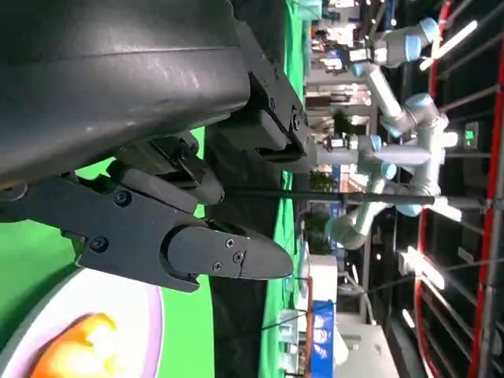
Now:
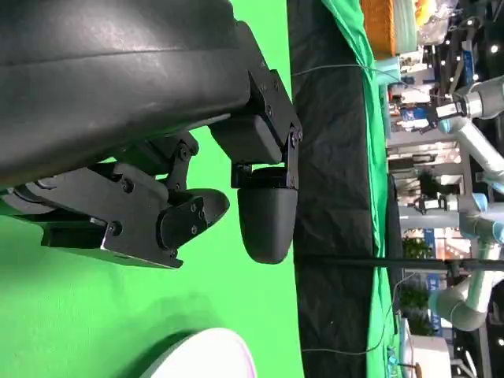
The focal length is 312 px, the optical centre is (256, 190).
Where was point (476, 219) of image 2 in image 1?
[371, 158]
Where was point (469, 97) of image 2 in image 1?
[378, 45]
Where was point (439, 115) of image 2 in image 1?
[352, 59]
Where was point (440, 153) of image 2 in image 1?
[354, 94]
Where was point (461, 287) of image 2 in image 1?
[352, 214]
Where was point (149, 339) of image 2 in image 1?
[50, 266]
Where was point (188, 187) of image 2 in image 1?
hidden
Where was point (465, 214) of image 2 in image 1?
[362, 153]
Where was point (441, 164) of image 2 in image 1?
[354, 105]
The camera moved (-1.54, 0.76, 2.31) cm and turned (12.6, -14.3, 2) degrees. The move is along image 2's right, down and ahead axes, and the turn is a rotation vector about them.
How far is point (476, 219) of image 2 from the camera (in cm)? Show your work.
In image 1: (371, 158)
Lens distortion: small
With the camera's turn undone = (371, 158) rotated by (-12.6, 14.3, -2) degrees = (471, 222)
Shift in x = 471 - 476 = -5 px, too small to triangulate
Estimated depth ≈ 125.1 cm
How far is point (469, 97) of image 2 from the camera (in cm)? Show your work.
In image 1: (378, 45)
Lens distortion: small
With the camera's turn undone = (378, 45) rotated by (-12.6, 14.3, -2) degrees = (460, 103)
Shift in x = 460 - 469 = -9 px, too small to triangulate
Estimated depth ≈ 92.4 cm
